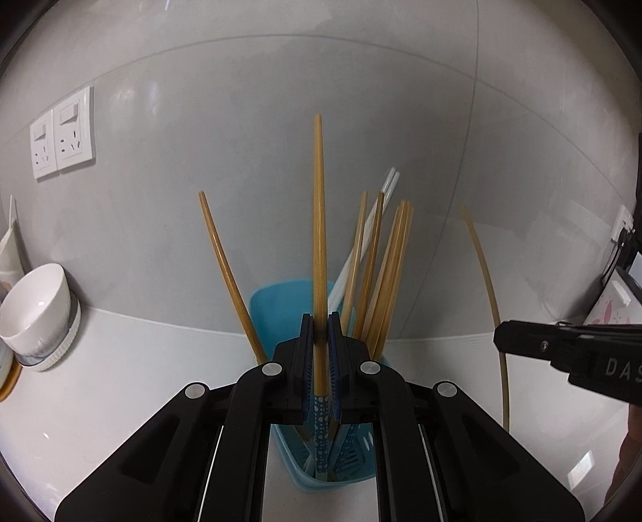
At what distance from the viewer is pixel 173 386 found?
0.764 ft

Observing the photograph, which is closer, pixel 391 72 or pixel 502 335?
pixel 502 335

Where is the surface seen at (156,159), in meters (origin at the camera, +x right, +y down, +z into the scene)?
(-0.154, -0.100, 0.183)

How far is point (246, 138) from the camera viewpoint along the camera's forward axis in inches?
7.16

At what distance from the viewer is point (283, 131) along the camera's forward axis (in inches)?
7.11

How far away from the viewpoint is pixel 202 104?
0.527 ft

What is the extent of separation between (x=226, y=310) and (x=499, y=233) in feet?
1.145

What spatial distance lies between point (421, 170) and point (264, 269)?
7.28 inches

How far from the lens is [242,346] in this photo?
30.1 centimetres

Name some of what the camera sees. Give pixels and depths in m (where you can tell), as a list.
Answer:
- upright bamboo chopstick [319,225]
- blue perforated utensil holder [276,305]: 0.215 m

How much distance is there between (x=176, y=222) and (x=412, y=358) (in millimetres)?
336

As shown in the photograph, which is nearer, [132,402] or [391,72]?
[391,72]

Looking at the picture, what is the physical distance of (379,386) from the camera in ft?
0.227

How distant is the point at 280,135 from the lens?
182mm

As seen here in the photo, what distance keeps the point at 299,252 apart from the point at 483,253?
0.725ft

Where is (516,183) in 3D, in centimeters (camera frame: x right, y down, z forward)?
(22.4, -9.1, 20.1)

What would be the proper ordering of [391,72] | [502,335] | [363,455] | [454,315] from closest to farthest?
[502,335] < [391,72] < [363,455] < [454,315]

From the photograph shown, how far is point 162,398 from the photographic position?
215 mm
